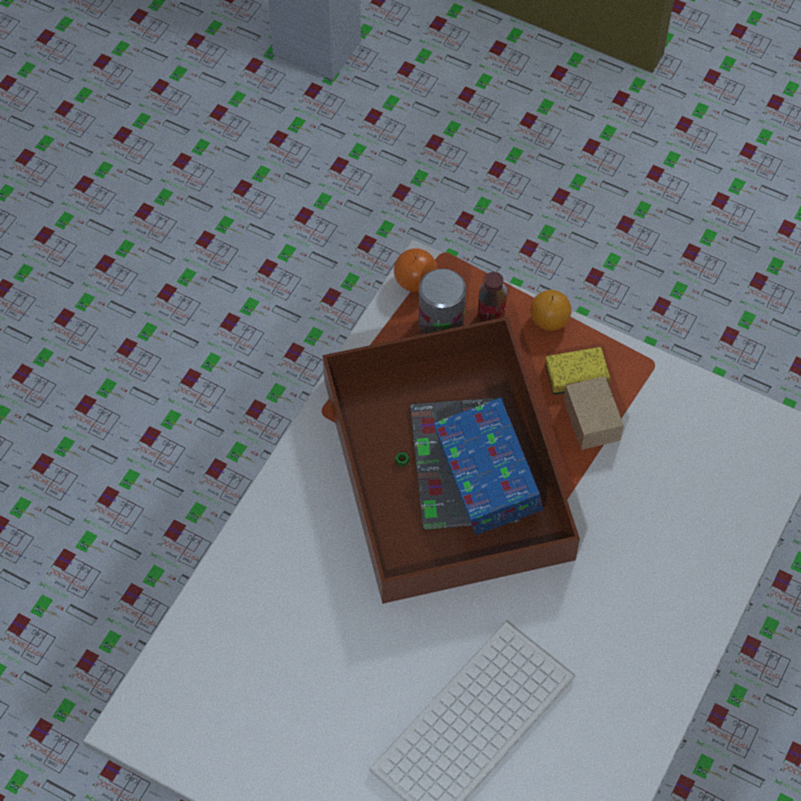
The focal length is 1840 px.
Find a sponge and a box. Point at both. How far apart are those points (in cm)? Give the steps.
Sponge: pixel (575, 368), depth ~ 291.0 cm
Box: pixel (489, 466), depth ~ 275.6 cm
Offset across the image ~ 20.9 cm
Depth offset = 291.0 - 275.6 = 15.4 cm
Total distance = sqrt(offset across the image**2 + depth offset**2) = sqrt(20.9**2 + 15.4**2) = 26.0 cm
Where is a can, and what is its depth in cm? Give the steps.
Position in the image: (441, 301)
Edge pixels: (441, 329), (443, 268)
Span in pixels = sqrt((443 - 441)**2 + (329 - 268)**2) = 61 px
Physical span ~ 9.6 cm
Depth = focal length * physical span / span in pixels = 1840 * 9.6 / 61 = 289.6 cm
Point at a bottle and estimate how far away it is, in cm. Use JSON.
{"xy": [492, 298], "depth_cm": 290.5}
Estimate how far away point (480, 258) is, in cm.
413.9
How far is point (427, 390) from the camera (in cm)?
291.6
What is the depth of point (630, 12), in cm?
427.4
